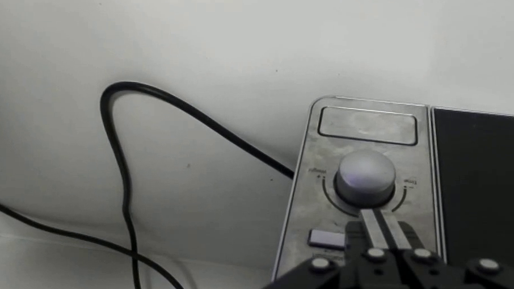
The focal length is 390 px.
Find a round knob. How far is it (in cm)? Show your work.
Location: (367, 174)
Edges: (335, 179), (395, 179)
Span in pixels = 395 - 335 = 60 px
Real span ≈ 3.1 cm
Depth = focal length × real span / span in pixels = 390 × 3.1 / 60 = 20.1 cm
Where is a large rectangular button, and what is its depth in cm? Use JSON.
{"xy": [321, 239], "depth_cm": 19.0}
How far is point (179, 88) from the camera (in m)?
0.297
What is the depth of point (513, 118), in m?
0.249
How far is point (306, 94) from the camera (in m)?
0.283
